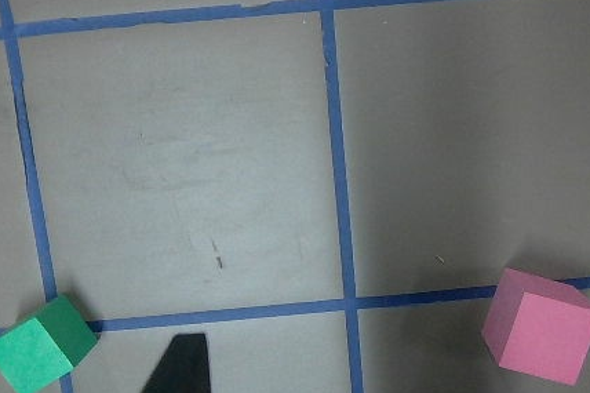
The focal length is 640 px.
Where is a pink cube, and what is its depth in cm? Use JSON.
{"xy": [542, 323], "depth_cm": 46.7}
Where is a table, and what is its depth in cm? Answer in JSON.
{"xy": [179, 134], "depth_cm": 50.1}
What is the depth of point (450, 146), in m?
0.502
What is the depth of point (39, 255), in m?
0.514
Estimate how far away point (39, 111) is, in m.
0.497
